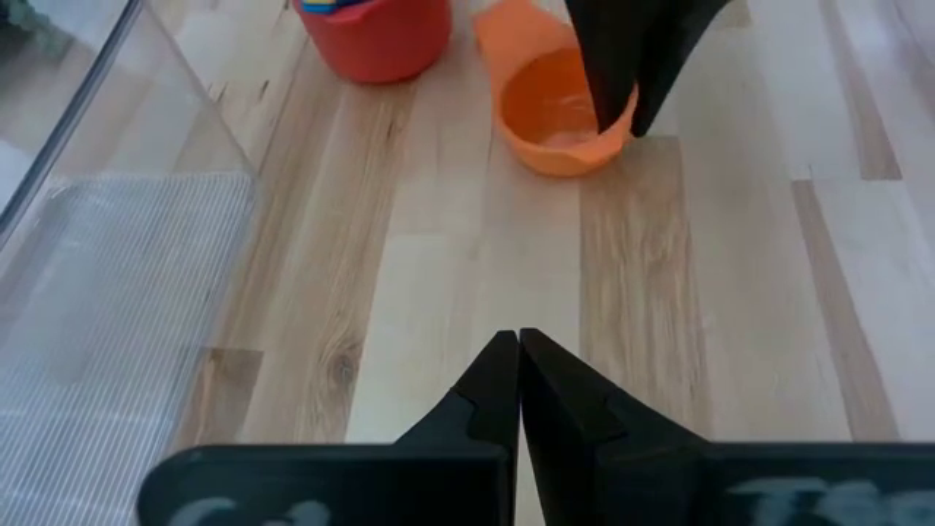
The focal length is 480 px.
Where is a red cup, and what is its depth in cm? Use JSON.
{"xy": [374, 29], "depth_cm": 21.9}
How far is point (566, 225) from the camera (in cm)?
20.5
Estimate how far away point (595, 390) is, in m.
0.07
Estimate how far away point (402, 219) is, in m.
0.22
